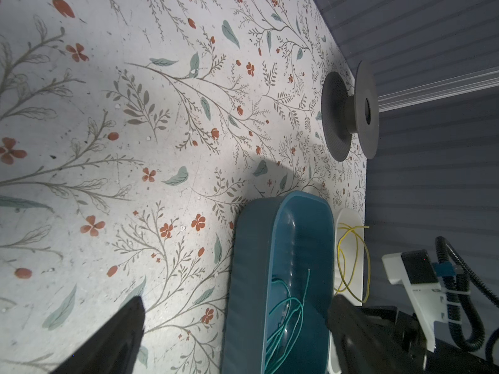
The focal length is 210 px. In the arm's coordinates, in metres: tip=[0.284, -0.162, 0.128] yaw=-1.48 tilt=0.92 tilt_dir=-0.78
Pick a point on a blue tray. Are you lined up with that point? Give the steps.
Blue tray: pixel (254, 259)
Where the gripper would land if lowered vertically: (135, 260)
Gap right in the picture ≈ 0.102 m
Gap up in the picture ≈ -0.009 m
Picture right, in the arm's axes = (cos(yaw), sin(yaw)) = (cos(-1.48), sin(-1.48)) = (0.091, -0.996)
Picture up, in the arm's axes = (-sin(yaw), cos(yaw)) = (0.996, 0.091)
Move = gap right × picture right + gap up × picture up = 0.102 × (0.091, -0.996) + (-0.009) × (0.996, 0.091) = (0.000, -0.102) m
New position = tip + move = (0.284, -0.162) + (0.000, -0.102) = (0.284, -0.264) m
Distance to move = √(0.000² + (-0.102)²) = 0.102 m
Lined up (within 0.02 m)? 0.102 ≥ 0.02, so no
